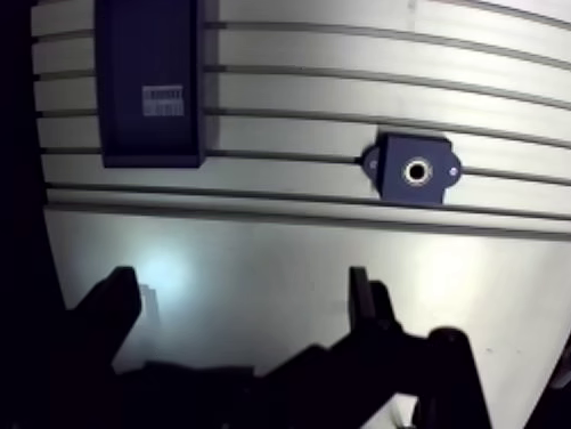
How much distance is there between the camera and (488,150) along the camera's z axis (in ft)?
1.576

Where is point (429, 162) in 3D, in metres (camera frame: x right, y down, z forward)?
(0.160, -0.059, 0.469)

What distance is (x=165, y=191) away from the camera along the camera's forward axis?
0.539 meters

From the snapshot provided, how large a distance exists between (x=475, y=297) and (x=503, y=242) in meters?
0.088

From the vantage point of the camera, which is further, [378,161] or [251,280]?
[251,280]

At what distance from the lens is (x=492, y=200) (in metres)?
0.505

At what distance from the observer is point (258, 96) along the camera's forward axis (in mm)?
480

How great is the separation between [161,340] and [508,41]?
24.32 inches

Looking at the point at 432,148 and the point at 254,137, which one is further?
the point at 254,137

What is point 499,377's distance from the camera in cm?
60.4

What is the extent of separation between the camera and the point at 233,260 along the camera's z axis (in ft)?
1.816

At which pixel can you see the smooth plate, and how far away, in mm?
(282, 245), 540 mm

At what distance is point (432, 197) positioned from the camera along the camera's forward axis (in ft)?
1.589

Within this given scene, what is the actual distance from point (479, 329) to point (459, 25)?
0.413 meters

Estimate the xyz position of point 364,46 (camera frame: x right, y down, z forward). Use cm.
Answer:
(8.3, -18.4, 44.8)

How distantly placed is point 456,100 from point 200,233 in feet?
1.138

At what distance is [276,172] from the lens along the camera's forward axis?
0.515 meters

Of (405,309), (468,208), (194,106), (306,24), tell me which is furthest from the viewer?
(405,309)
